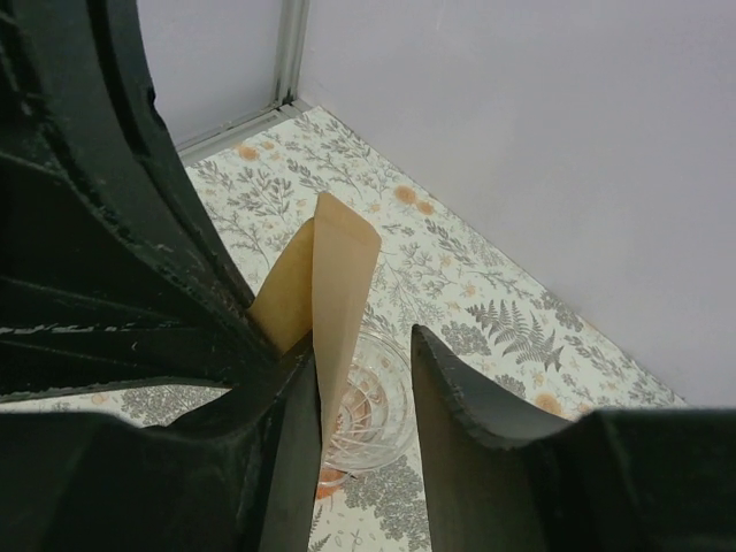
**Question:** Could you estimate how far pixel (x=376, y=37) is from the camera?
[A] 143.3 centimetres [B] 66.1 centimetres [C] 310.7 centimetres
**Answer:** B

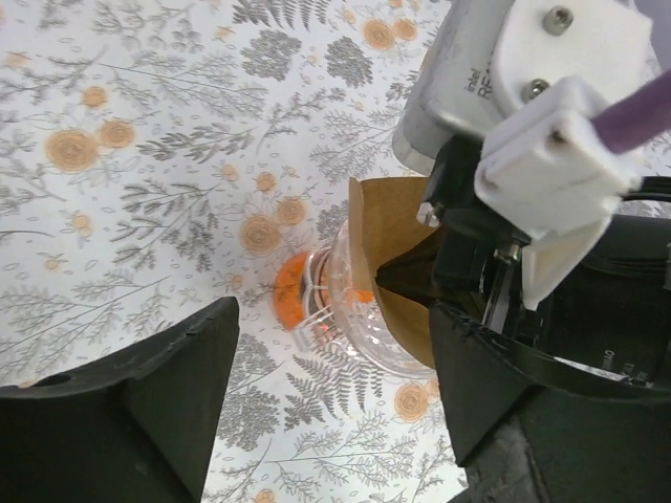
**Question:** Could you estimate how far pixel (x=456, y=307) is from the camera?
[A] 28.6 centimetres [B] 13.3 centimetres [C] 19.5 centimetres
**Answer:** B

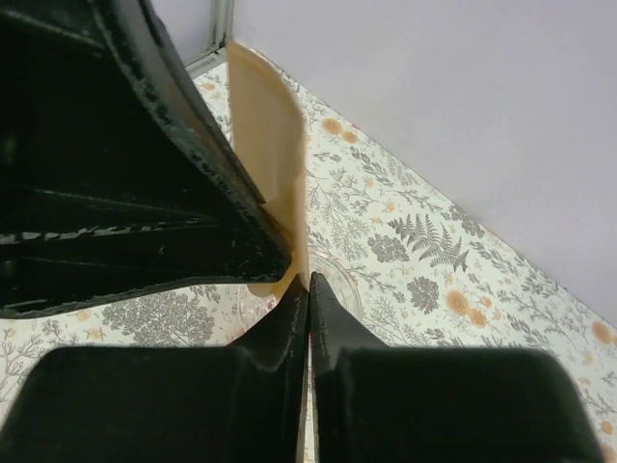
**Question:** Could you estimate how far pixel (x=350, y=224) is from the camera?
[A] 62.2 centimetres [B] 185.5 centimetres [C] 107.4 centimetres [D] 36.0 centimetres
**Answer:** A

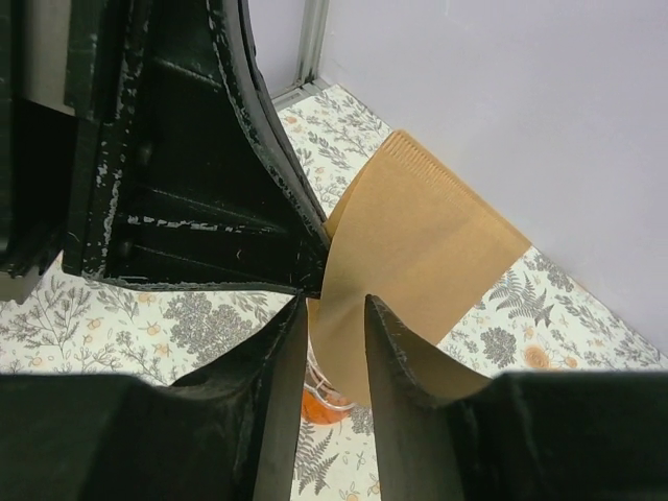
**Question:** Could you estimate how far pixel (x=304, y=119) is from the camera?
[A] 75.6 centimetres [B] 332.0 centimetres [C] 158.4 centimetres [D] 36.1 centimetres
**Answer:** A

